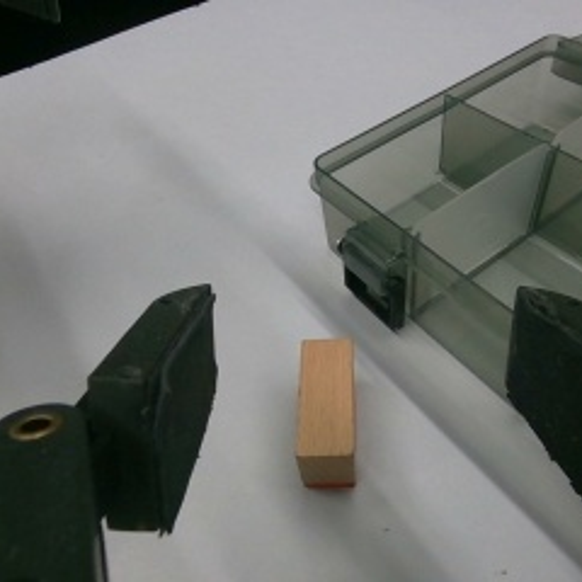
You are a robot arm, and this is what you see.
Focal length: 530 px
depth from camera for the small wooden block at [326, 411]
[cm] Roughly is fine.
14 cm.
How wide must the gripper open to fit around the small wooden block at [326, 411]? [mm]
15 mm.
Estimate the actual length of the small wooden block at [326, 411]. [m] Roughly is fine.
0.04 m.
